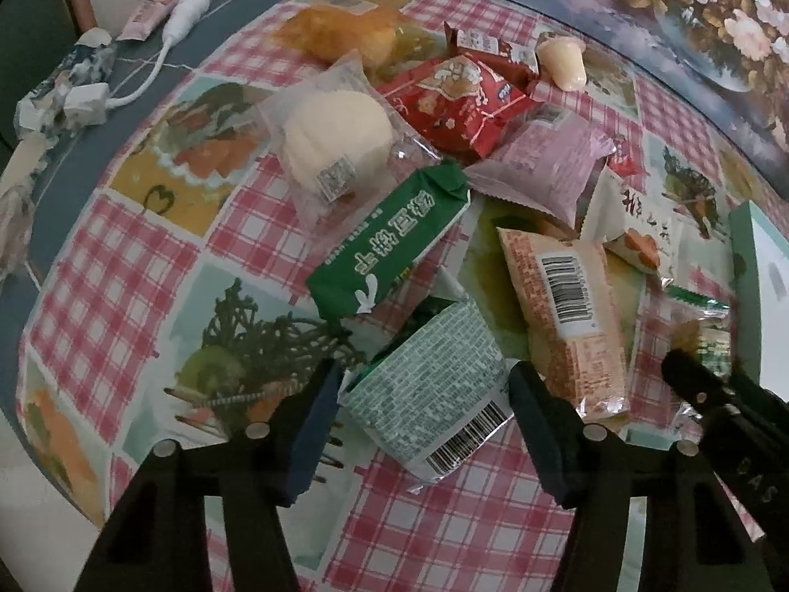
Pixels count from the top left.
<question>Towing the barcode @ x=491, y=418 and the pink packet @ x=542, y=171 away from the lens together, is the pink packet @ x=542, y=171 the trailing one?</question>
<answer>no</answer>
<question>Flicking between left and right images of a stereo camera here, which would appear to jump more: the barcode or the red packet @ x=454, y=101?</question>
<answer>the barcode</answer>
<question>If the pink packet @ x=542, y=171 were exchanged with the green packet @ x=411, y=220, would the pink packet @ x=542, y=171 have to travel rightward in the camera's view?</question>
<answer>no</answer>
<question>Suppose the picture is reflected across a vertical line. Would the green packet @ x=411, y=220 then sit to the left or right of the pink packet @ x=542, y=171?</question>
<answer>right</answer>
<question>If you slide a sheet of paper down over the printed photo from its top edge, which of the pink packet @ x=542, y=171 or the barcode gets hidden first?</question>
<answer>the pink packet</answer>
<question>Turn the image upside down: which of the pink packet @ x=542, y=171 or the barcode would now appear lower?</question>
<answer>the pink packet</answer>
